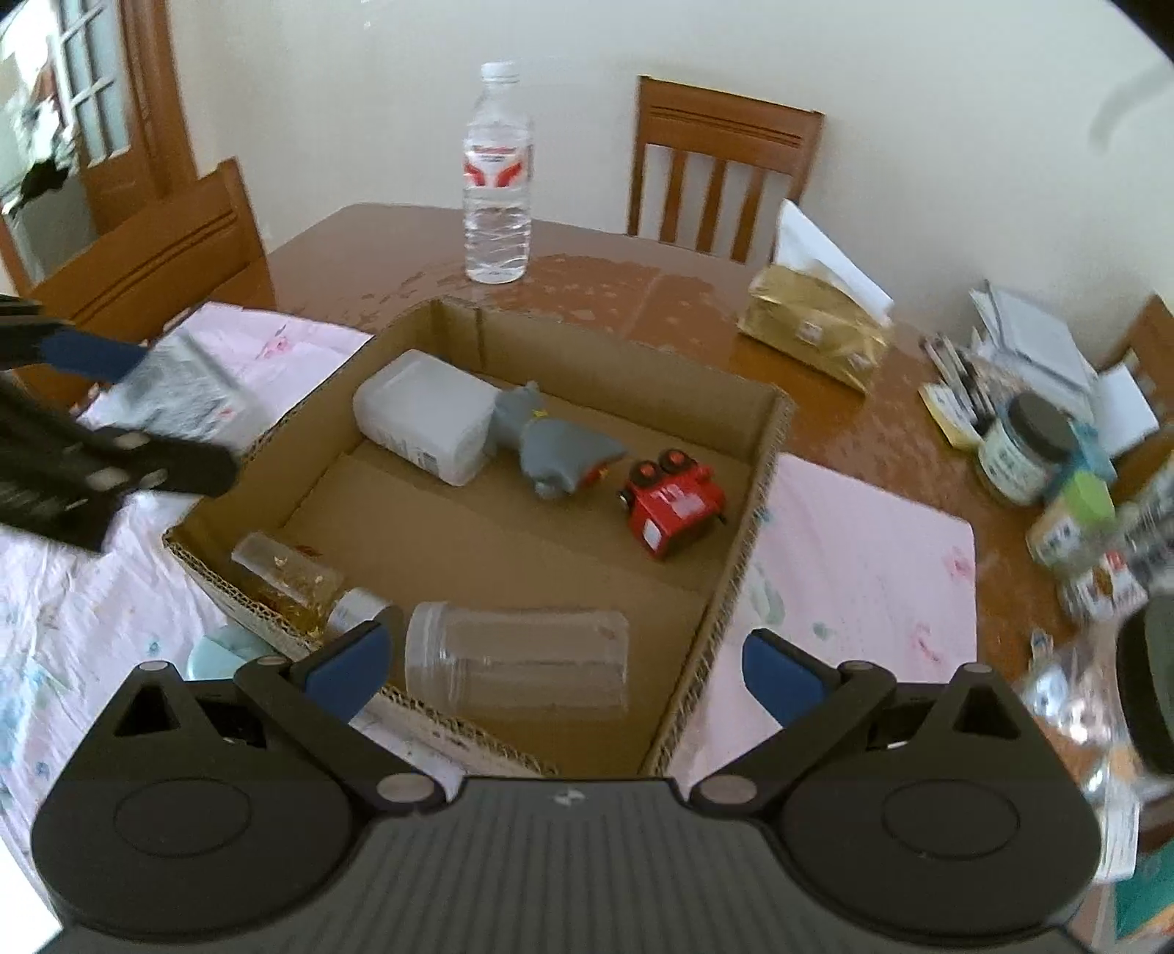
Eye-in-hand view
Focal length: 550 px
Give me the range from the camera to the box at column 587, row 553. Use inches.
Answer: Maybe 11.6 inches.
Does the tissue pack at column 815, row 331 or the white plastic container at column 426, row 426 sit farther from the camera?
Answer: the tissue pack
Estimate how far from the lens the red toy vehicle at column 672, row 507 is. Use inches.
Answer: It's 11.0 inches away.
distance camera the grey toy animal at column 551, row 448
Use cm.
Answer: It's 28.7 centimetres away.
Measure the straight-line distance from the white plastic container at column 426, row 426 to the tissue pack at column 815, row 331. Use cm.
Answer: roughly 32.4 centimetres
